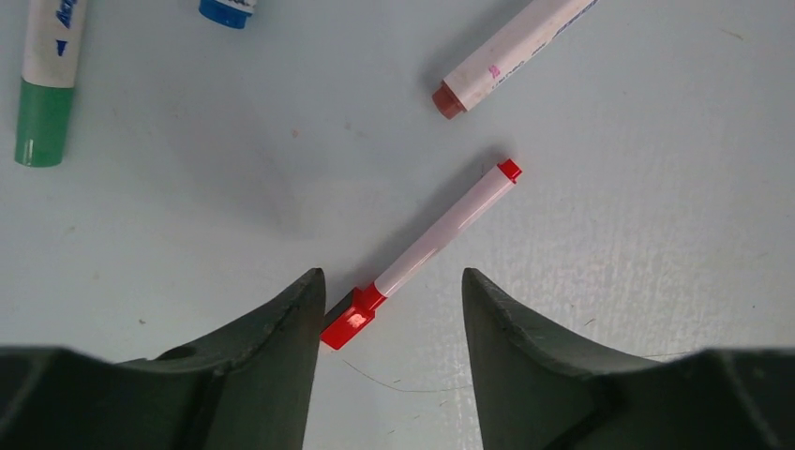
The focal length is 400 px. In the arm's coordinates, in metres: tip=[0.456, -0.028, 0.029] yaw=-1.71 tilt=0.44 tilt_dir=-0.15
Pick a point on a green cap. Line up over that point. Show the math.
Green cap: at (45, 102)
Going straight down, the gripper lands at: (393, 258)
Gap right in the picture: about -0.112 m
Gap up in the picture: about 0.061 m
Picture right, in the arm's axes = (cos(yaw), sin(yaw)) = (cos(-1.71), sin(-1.71)) = (-0.139, -0.990)
Picture up, in the arm's axes = (-sin(yaw), cos(yaw)) = (0.990, -0.139)
Move = gap right * picture right + gap up * picture up = -0.112 * (-0.139, -0.990) + 0.061 * (0.990, -0.139) = (0.076, 0.102) m
Goal = tip + move = (0.456, -0.028) + (0.076, 0.102) = (0.532, 0.074) m
Distance to move = sqrt(0.076^2 + 0.102^2) = 0.127 m
Already lined up (within 0.02 m)? 0.127 >= 0.02, so no
